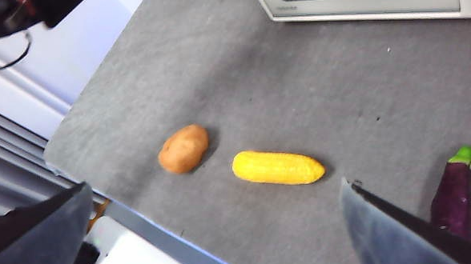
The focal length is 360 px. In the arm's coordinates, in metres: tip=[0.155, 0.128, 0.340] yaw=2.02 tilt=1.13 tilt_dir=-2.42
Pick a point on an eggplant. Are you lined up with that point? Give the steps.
Eggplant: at (450, 203)
Going straight down, the gripper lands: below the image
Gap right in the image ≈ 0.098 m
Gap up in the image ≈ 0.098 m
Image right, in the arm's axes = (cos(yaw), sin(yaw)) = (cos(2.02), sin(2.02)) = (-0.434, 0.901)
Image up, in the arm's axes = (-sin(yaw), cos(yaw)) = (-0.901, -0.434)
Move = gap right · image right + gap up · image up = 0.098 · (-0.434, 0.901) + 0.098 · (-0.901, -0.434) = (-0.131, 0.046) m
New position = tip + move = (0.155, 0.128) + (-0.131, 0.046) = (0.024, 0.174) m
Distance to move = √((-0.131)² + 0.046²) = 0.139 m
Lined up (within 0.02 m)? 0.139 ≥ 0.02, so no
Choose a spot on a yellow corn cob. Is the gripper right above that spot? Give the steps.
Yellow corn cob: at (259, 167)
Going straight down, the gripper lands: below the image
Gap right in the image ≈ -0.098 m
Gap up in the image ≈ 0.196 m
Image right, in the arm's axes = (cos(yaw), sin(yaw)) = (cos(2.02), sin(2.02)) = (-0.434, 0.901)
Image up, in the arm's axes = (-sin(yaw), cos(yaw)) = (-0.901, -0.434)
Move = gap right · image right + gap up · image up = -0.098 · (-0.434, 0.901) + 0.196 · (-0.901, -0.434) = (-0.134, -0.173) m
New position = tip + move = (0.155, 0.128) + (-0.134, -0.173) = (0.021, -0.045) m
Distance to move = √((-0.134)² + (-0.173)²) = 0.219 m
Lined up (within 0.02 m)? 0.219 ≥ 0.02, so no
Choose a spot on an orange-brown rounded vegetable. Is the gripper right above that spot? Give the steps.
Orange-brown rounded vegetable: at (183, 149)
Going straight down, the gripper lands: below the image
Gap right in the image ≈ -0.223 m
Gap up in the image ≈ 0.264 m
Image right, in the arm's axes = (cos(yaw), sin(yaw)) = (cos(2.02), sin(2.02)) = (-0.434, 0.901)
Image up, in the arm's axes = (-sin(yaw), cos(yaw)) = (-0.901, -0.434)
Move = gap right · image right + gap up · image up = -0.223 · (-0.434, 0.901) + 0.264 · (-0.901, -0.434) = (-0.141, -0.315) m
New position = tip + move = (0.155, 0.128) + (-0.141, -0.315) = (0.014, -0.187) m
Distance to move = √((-0.141)² + (-0.315)²) = 0.345 m
Lined up (within 0.02 m)? 0.345 ≥ 0.02, so no
